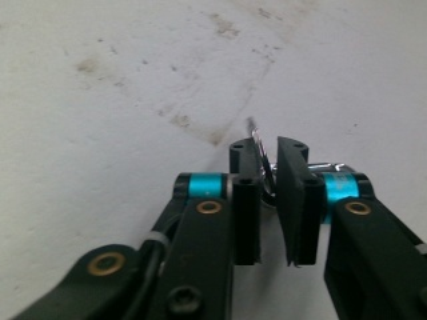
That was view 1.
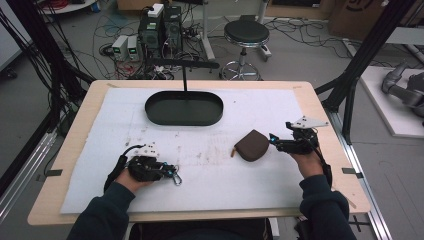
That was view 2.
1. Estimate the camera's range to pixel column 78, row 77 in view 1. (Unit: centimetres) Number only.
13.6
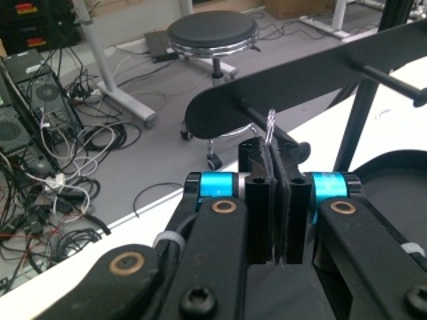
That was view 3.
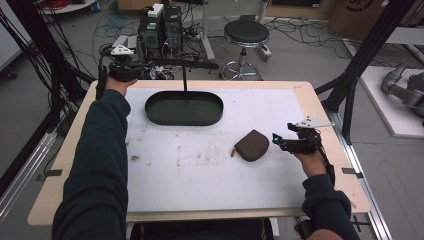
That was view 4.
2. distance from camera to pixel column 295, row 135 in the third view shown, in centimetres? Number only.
40.4
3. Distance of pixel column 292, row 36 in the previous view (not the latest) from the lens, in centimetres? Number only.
213.4
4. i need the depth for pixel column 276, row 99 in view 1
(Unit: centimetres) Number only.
14.4
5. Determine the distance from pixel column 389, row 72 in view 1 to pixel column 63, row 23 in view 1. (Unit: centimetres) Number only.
18.2
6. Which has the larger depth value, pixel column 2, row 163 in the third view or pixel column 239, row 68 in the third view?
pixel column 239, row 68 in the third view
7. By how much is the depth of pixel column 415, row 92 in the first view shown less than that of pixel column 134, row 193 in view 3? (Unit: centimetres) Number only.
103.1
